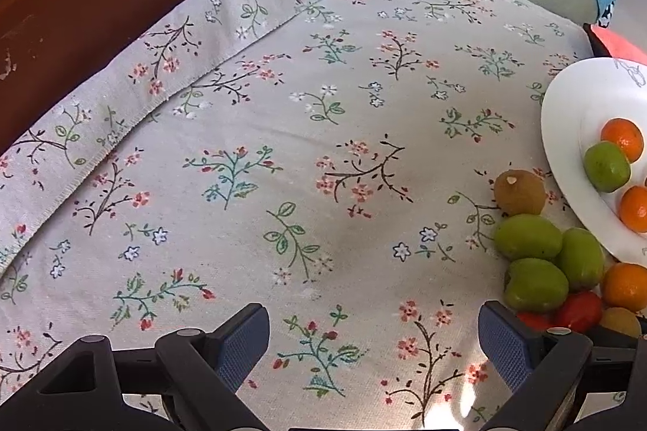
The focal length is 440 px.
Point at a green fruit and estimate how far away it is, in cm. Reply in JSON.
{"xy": [521, 234], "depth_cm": 22.0}
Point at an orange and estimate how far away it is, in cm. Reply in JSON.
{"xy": [639, 208], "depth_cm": 23.9}
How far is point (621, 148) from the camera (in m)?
0.264
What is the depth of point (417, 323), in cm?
21.0
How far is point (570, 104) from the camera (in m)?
0.296
